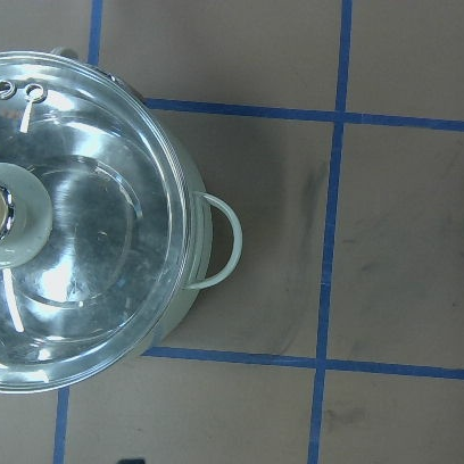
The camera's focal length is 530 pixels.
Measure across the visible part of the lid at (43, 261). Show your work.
Physical size ≈ 23.8 cm
Endpoints: (43, 54), (43, 389)
Size in the image = 389 - 54 = 335 px
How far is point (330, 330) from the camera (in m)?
0.503
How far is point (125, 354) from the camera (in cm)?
36.7
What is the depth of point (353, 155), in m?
0.503
